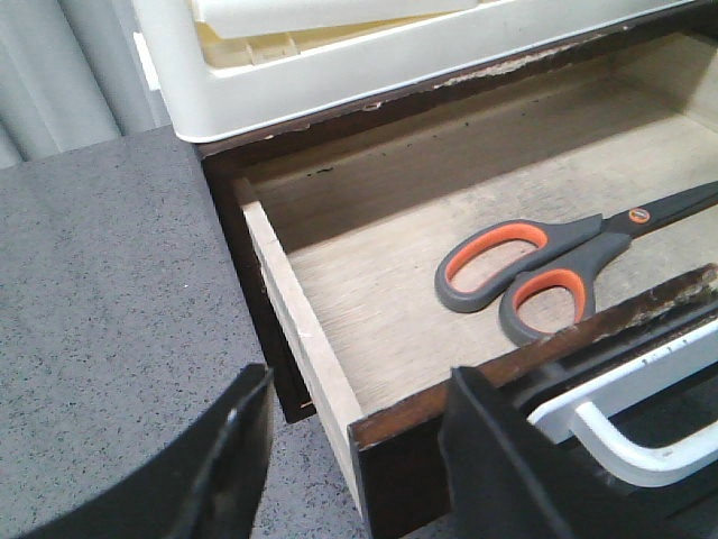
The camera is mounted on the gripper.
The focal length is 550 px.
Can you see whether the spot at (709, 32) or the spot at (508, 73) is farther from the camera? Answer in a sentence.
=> Looking at the spot at (709, 32) and the spot at (508, 73), the one further back is the spot at (709, 32).
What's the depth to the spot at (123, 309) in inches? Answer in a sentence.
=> The spot at (123, 309) lies at roughly 19.1 inches from the camera.
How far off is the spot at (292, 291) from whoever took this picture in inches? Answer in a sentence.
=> The spot at (292, 291) has a depth from the camera of 8.8 inches.
